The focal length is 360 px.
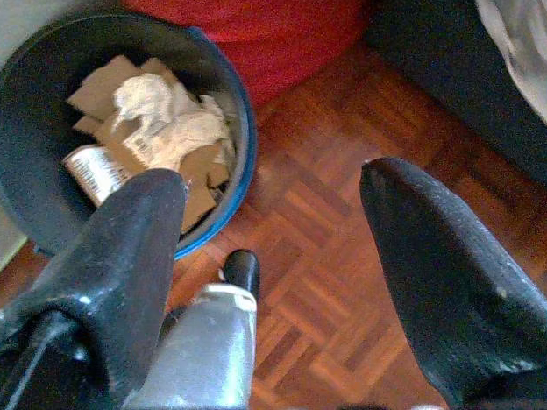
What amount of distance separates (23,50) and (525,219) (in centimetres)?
81.5

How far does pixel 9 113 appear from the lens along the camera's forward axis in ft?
1.292

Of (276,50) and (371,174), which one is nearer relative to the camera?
(371,174)

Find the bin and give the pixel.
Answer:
(43,110)

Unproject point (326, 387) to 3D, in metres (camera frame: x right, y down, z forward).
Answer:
(0.095, 0.327, 0.638)

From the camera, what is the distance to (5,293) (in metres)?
0.669

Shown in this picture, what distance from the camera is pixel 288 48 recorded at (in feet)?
1.513

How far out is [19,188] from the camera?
41.2 centimetres

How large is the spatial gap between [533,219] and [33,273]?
0.941m

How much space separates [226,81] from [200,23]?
0.222 ft

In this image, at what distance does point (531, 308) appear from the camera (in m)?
0.053

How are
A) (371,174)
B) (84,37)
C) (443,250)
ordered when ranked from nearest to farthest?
(443,250) → (371,174) → (84,37)

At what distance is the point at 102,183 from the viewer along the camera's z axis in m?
0.461

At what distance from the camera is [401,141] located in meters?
0.671

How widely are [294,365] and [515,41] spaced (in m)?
0.592

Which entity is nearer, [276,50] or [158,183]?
[158,183]

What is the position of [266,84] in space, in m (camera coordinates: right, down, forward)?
(-0.010, -0.177, 0.520)

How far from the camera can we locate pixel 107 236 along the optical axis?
0.061 m
